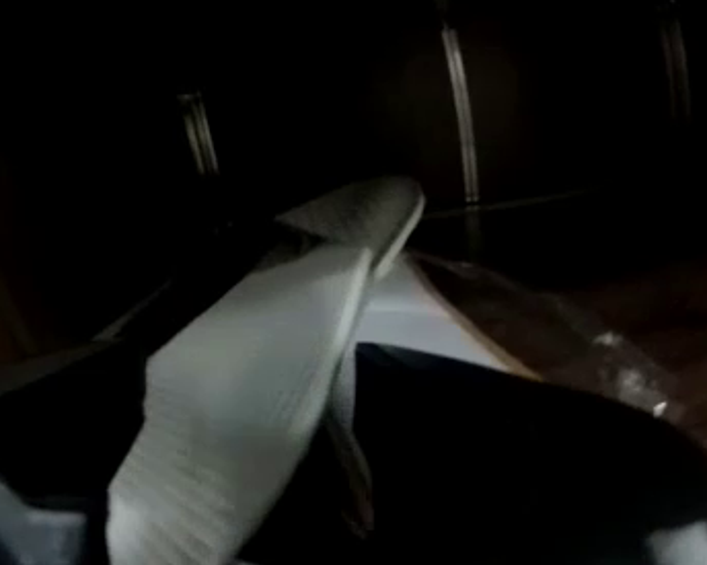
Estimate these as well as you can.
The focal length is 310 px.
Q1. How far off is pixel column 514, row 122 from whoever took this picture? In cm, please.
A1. 35.1

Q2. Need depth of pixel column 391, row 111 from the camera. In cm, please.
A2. 35.1

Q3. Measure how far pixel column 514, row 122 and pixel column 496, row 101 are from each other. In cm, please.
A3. 3.4

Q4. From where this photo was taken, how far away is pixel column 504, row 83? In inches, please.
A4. 12.9

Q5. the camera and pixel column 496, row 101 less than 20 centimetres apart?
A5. No

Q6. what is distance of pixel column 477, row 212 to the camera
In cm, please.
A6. 39.6

